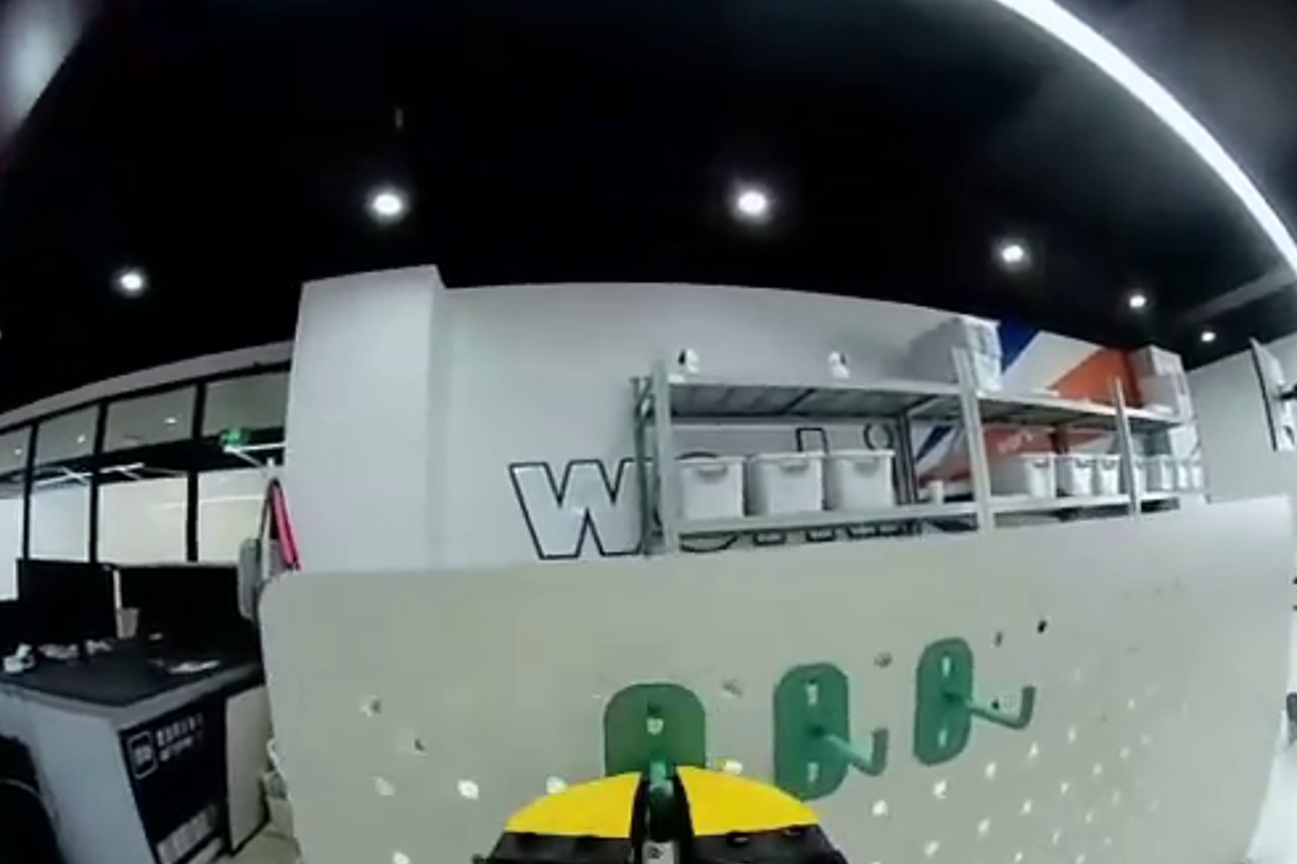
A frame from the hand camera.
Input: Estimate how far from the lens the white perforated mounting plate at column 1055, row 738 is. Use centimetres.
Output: 16.9 cm
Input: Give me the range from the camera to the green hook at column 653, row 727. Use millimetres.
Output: 125 mm
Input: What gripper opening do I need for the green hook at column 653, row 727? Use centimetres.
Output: 2.4 cm
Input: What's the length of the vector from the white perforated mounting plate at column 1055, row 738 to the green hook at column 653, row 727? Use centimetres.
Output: 17.7 cm
